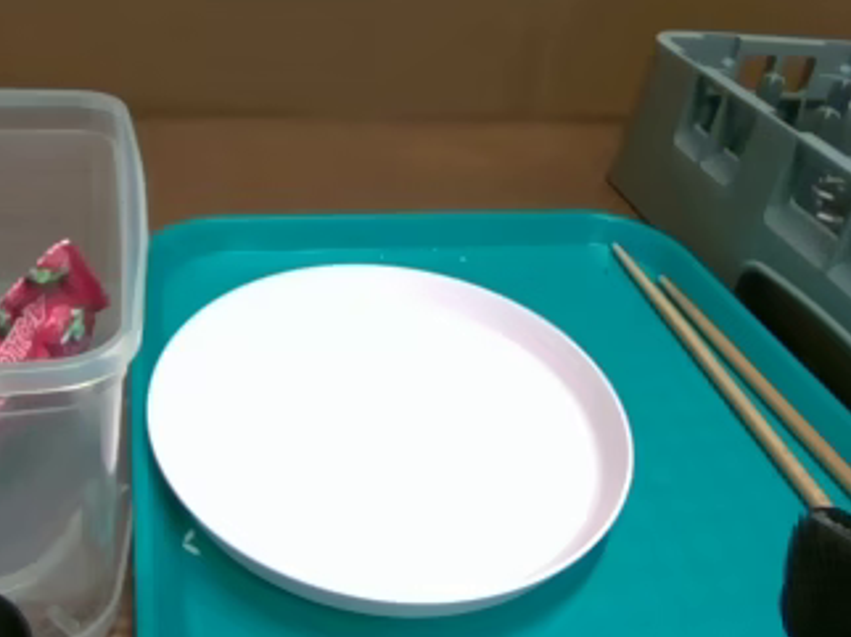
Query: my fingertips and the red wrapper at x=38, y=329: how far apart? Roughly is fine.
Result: 23 cm.
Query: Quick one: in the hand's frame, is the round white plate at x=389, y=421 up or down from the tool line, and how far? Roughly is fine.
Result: Down by 15 cm.
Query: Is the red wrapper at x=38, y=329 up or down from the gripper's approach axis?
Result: Down.
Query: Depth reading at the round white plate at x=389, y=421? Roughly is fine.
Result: 35 cm.
